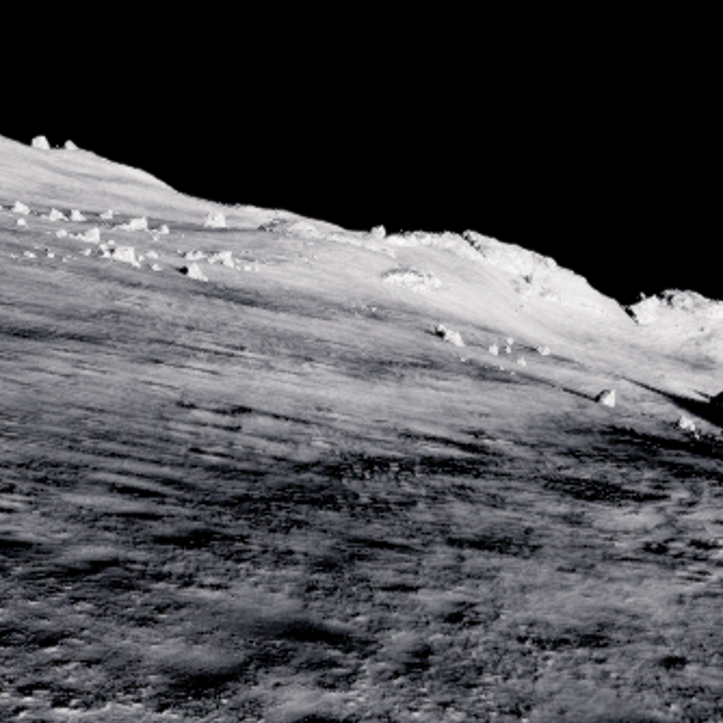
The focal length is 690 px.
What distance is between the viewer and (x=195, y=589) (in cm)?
869

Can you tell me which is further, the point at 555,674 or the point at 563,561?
the point at 563,561

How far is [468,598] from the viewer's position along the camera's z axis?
33.2ft

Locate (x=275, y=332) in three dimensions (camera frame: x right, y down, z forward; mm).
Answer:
(-4627, -1400, 41921)

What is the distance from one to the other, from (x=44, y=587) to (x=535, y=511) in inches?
478

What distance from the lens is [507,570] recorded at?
1188 centimetres

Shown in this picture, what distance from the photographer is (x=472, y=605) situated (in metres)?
9.87

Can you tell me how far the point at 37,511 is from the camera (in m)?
10.3

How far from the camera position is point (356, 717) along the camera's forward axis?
6.28 metres

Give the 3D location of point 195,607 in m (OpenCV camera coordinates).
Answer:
(-1.89, 2.90, 8.17)

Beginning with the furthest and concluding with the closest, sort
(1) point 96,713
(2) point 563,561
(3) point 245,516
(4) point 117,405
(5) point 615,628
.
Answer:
(4) point 117,405, (2) point 563,561, (3) point 245,516, (5) point 615,628, (1) point 96,713

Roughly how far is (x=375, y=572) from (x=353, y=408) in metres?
15.8

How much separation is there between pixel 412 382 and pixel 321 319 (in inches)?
911

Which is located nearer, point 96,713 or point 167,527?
point 96,713

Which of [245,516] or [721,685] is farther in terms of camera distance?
[245,516]

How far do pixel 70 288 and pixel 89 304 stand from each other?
4.37 m

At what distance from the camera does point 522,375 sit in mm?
55974

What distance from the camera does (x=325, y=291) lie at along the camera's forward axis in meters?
82.6

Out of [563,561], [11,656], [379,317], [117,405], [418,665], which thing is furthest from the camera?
[379,317]

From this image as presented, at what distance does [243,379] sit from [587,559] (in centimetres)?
1591

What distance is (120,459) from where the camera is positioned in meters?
13.8

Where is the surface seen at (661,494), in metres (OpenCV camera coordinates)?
(10.46, 4.64, 22.48)

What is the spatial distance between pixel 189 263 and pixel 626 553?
67247mm
